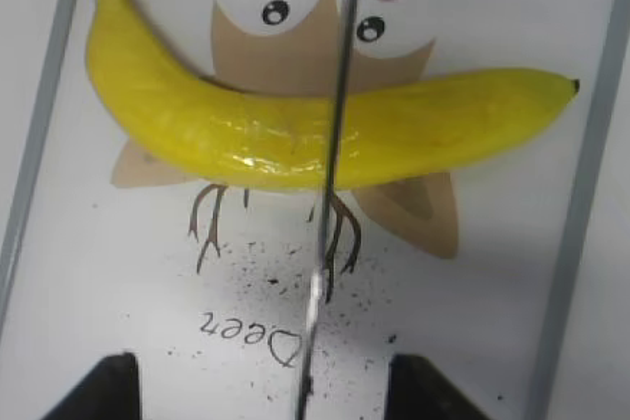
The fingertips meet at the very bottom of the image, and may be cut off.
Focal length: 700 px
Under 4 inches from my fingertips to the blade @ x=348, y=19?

No

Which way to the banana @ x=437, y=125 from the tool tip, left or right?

Right

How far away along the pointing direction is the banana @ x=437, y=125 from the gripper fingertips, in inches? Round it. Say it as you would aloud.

Five inches

